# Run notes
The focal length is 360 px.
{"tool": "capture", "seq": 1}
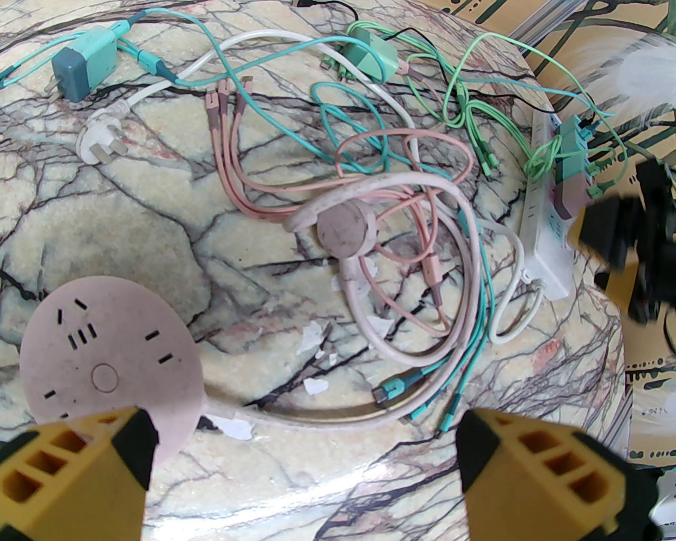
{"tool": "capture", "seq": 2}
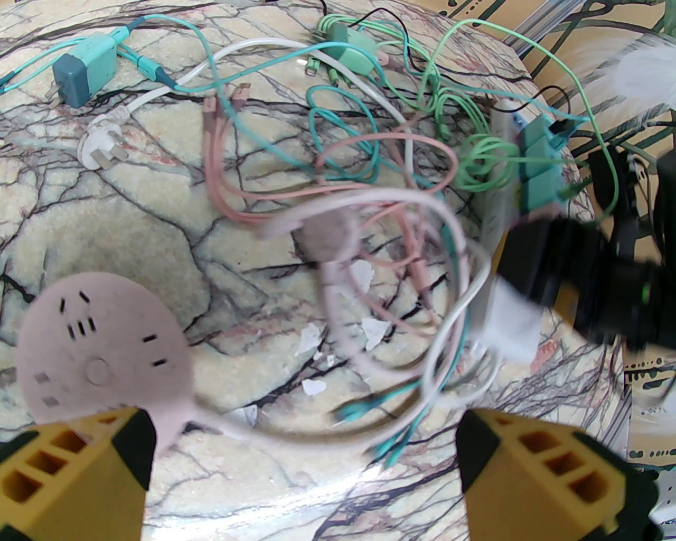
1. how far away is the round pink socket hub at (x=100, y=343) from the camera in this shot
~13.6 centimeters
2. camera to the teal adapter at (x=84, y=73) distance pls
~16.9 centimeters
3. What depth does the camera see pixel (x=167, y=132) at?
~21.5 centimeters
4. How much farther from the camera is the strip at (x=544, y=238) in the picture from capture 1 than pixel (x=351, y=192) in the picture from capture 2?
5.0 centimeters
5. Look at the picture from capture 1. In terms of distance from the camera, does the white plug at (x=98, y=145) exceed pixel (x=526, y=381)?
no
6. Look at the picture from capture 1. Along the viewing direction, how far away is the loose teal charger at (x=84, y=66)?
~16.4 centimeters
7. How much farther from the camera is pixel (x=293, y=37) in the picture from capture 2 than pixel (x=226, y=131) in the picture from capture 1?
5.8 centimeters
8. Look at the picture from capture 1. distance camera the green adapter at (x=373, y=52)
~25.2 centimeters
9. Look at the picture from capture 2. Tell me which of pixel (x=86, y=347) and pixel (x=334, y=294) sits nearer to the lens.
pixel (x=86, y=347)
